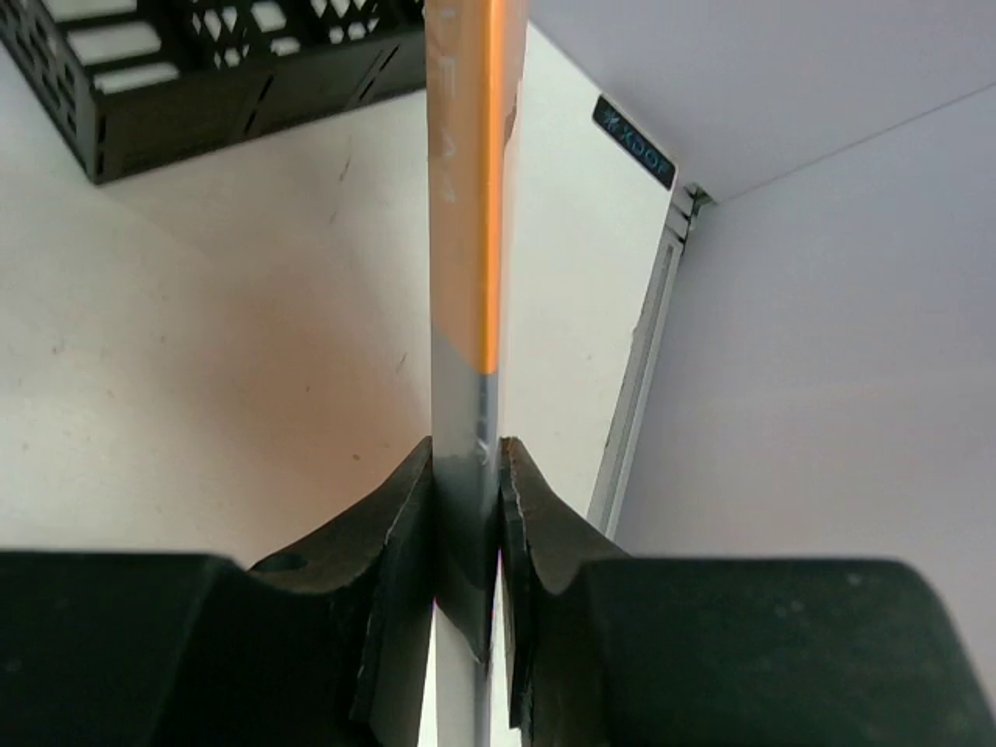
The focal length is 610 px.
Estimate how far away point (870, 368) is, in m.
0.423
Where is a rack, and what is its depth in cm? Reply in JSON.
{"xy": [189, 80], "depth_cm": 27.8}
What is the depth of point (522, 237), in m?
0.480
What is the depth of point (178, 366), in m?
0.329
